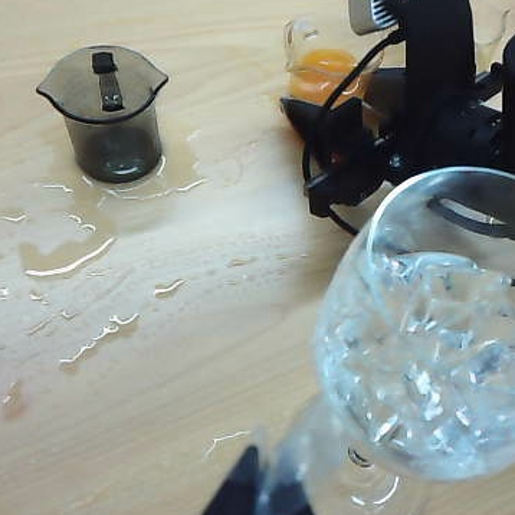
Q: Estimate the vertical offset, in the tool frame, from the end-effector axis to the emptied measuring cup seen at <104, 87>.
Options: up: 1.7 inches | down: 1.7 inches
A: down: 1.7 inches
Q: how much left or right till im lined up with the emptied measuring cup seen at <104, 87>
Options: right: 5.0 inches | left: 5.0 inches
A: left: 5.0 inches
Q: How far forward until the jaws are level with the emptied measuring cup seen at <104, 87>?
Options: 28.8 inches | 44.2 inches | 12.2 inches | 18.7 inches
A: 12.2 inches
